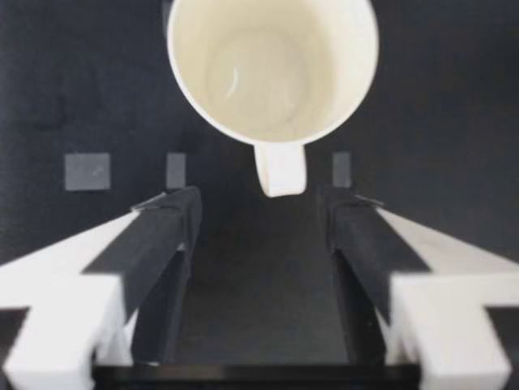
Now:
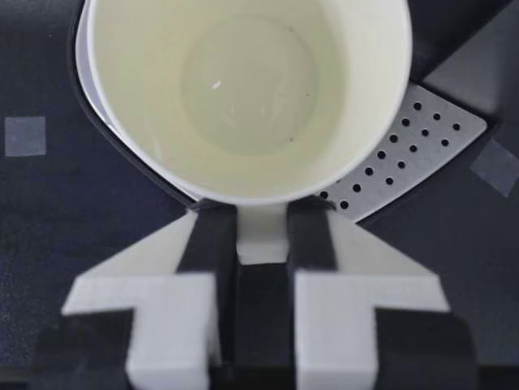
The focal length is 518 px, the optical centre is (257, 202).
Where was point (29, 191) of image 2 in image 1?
out of view
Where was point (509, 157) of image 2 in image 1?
out of view
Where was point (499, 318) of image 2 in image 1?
[492, 23]
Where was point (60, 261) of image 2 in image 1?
out of view
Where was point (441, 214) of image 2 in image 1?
out of view
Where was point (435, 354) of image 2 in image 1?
on the gripper
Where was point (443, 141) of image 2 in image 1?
out of view
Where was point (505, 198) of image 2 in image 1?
out of view
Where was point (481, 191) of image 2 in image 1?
out of view
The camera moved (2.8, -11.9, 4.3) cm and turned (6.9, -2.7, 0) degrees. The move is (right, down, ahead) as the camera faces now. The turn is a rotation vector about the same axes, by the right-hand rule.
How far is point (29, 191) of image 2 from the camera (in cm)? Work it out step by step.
Match in image 1: out of view, so can't triangulate
Depth by eye ≈ 23.9 cm
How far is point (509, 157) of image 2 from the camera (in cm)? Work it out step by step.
Match in image 1: out of view, so can't triangulate
Depth by eye ≈ 24.5 cm
